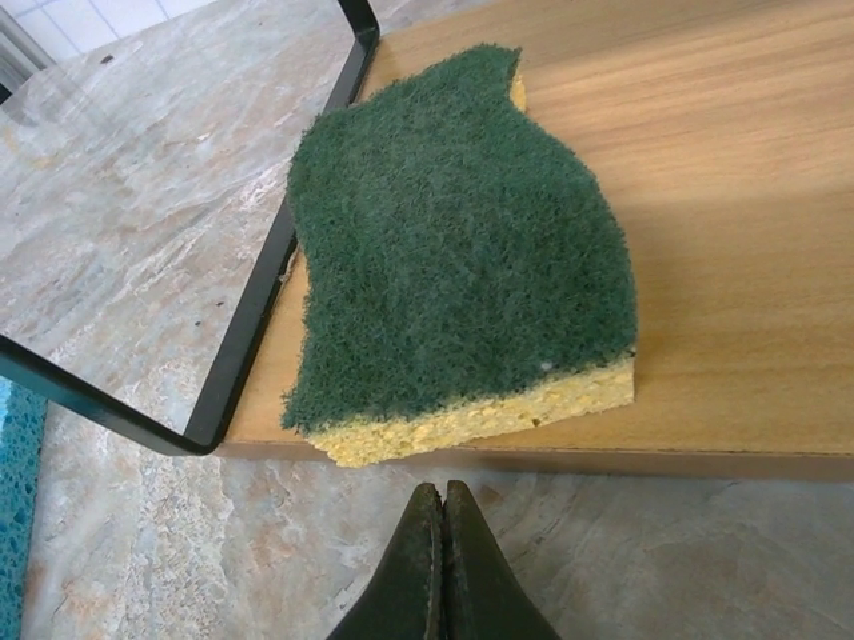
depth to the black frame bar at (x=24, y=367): 3.6 inches
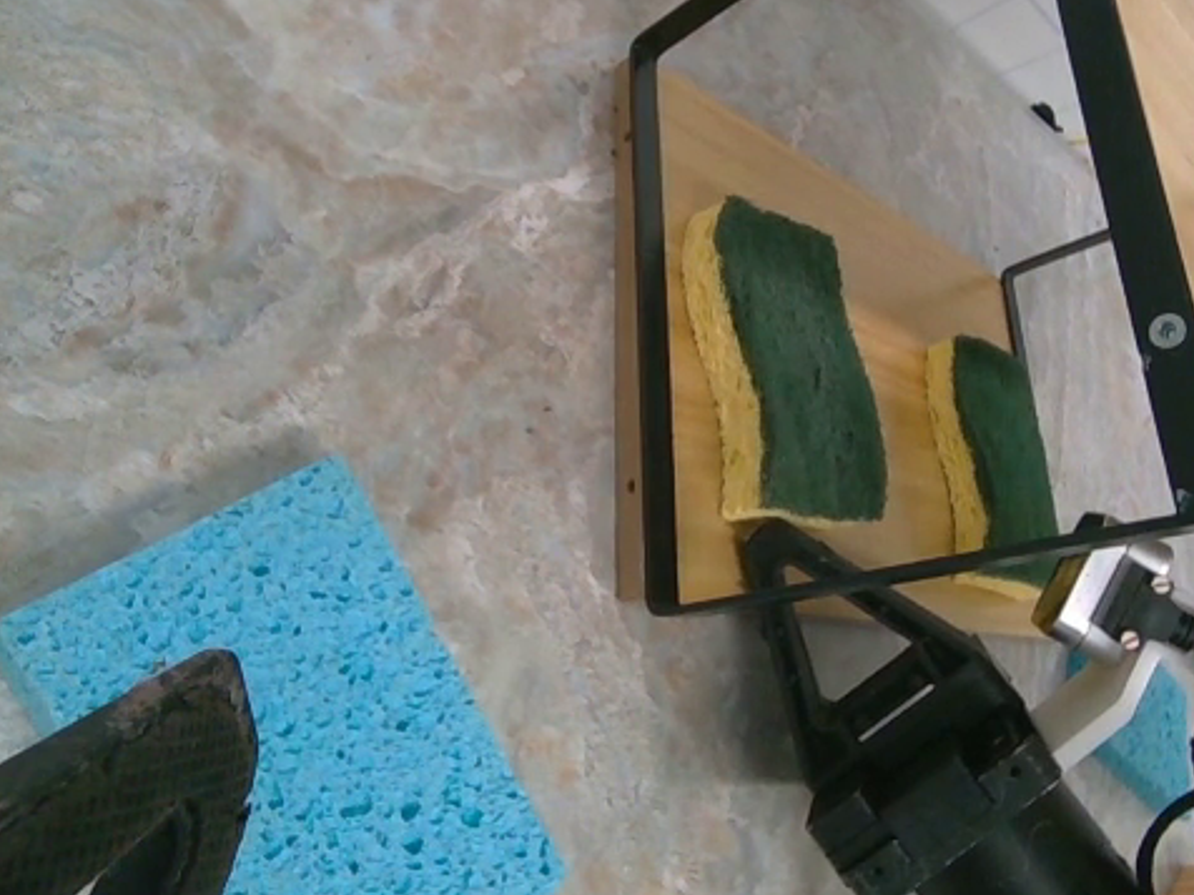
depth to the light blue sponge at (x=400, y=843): 8.4 inches
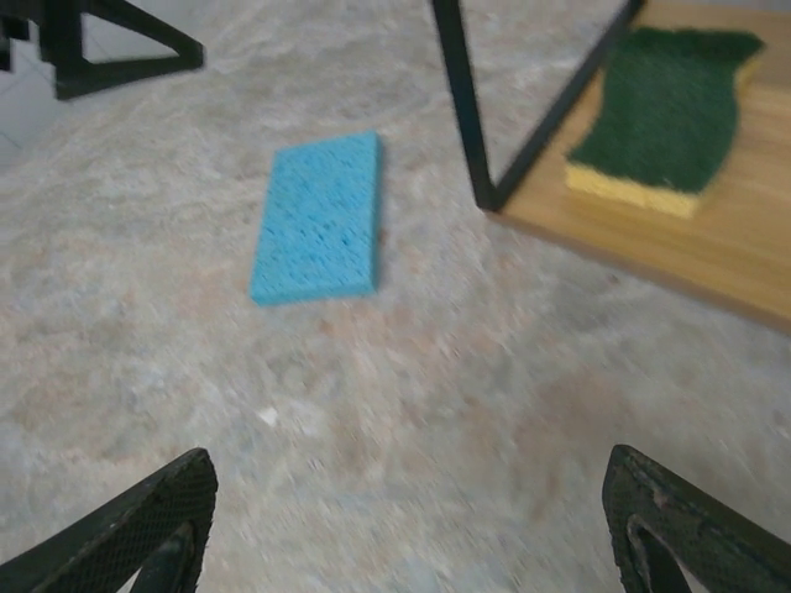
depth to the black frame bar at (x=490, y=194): 9.8 inches
